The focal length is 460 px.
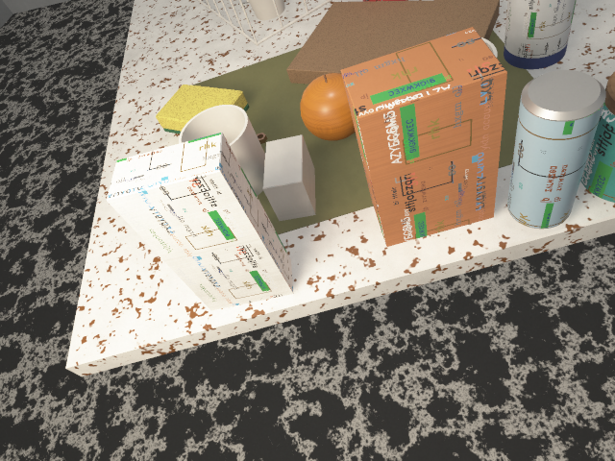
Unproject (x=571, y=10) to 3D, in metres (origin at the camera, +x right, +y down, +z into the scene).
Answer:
(0.278, -0.233, 0.483)

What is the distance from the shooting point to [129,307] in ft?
1.58

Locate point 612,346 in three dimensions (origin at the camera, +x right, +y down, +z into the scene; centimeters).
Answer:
(69.9, 26.5, 104.9)

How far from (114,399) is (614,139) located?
135.0 cm

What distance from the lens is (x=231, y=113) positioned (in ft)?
1.70

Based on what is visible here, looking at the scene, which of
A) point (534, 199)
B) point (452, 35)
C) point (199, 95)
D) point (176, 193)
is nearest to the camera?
point (176, 193)

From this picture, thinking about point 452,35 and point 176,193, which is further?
point 452,35

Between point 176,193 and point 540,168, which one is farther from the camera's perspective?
point 540,168

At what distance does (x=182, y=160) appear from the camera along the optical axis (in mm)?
321

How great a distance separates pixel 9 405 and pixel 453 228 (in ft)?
4.95

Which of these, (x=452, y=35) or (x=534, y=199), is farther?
(x=534, y=199)

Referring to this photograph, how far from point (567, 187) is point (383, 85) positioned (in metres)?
0.17

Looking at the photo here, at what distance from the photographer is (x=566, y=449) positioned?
3.139ft

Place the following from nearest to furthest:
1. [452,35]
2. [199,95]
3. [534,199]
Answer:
[452,35] → [534,199] → [199,95]

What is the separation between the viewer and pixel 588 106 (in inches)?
12.06

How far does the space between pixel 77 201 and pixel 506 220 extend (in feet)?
6.08

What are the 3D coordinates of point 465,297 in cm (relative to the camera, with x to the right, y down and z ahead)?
(41.7, 17.6, 121.0)

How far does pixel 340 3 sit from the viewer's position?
27.11 inches

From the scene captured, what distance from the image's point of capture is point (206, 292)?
0.42 metres

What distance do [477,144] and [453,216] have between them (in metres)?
0.09

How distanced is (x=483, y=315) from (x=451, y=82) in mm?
979

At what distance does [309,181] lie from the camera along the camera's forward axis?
1.591 feet

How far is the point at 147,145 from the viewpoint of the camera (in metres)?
0.65
